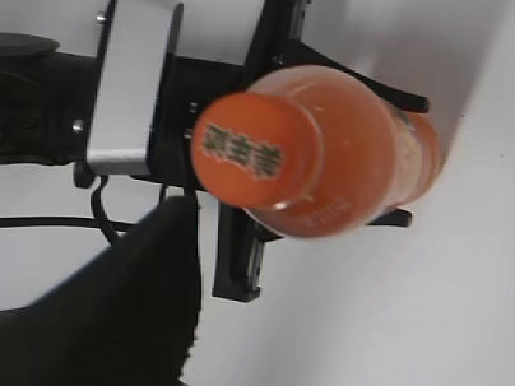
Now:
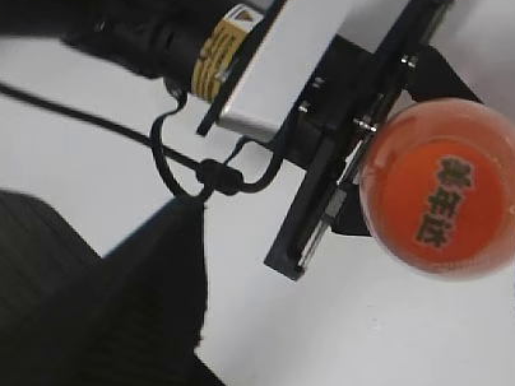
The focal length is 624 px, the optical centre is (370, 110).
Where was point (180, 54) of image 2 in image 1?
[74, 131]
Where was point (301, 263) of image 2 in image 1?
[249, 282]
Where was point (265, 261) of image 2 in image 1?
[214, 293]
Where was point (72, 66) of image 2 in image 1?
[22, 186]
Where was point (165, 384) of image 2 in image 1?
on the gripper
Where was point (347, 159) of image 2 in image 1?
hidden
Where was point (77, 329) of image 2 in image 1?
on the gripper
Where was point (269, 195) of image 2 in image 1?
hidden
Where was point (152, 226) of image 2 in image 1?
on the gripper
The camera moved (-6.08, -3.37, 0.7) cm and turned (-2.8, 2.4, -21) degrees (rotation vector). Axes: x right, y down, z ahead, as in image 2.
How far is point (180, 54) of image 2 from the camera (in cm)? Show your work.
Match in image 1: (74, 131)
Lens distortion: small
Corrected for the turn = (74, 131) rotated by (2.8, -2.4, 21) degrees = (59, -14)
Disparity in x = 59 − 180 = -121 px
Pixels from centre = 59 − 370 = -311 px
Depth = (focal length × move right − pixels from centre × move ahead) ÷ disparity = (624 × (-6.08) − (-311) × 0.7) ÷ (-121) = (-3793.92 − (-217.7)) ÷ (-121) = -3576.22 ÷ (-121) = 29.6 cm
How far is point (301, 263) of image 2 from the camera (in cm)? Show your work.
Match in image 1: (249, 282)
Lens distortion: small
Corrected for the turn = (249, 282) rotated by (2.8, -2.4, 21) degrees = (175, 193)
Disparity in x = 175 − 301 = -126 px
Pixels from centre = 175 − 370 = -195 px
Depth = (focal length × move right − pixels from centre × move ahead) ÷ disparity = (624 × (-6.08) − (-195) × 0.7) ÷ (-126) = (-3793.92 − (-136.5)) ÷ (-126) = -3657.42 ÷ (-126) = 29.0 cm
